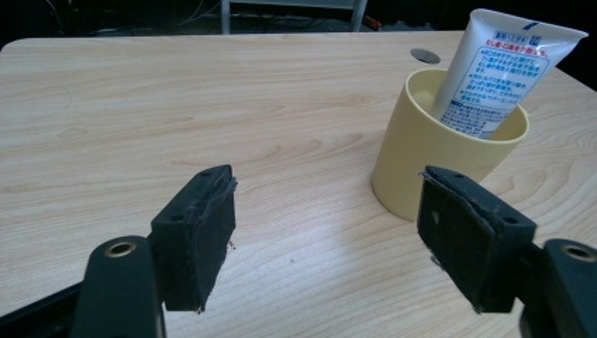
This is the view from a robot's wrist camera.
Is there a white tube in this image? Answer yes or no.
Yes.
